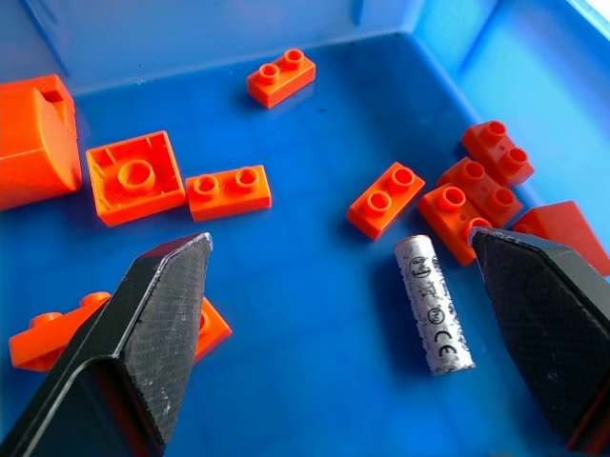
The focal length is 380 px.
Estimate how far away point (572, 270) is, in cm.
6.7
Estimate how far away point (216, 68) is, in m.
0.186
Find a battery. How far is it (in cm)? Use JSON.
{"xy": [448, 352], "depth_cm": 12.1}
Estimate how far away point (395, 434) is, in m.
0.119
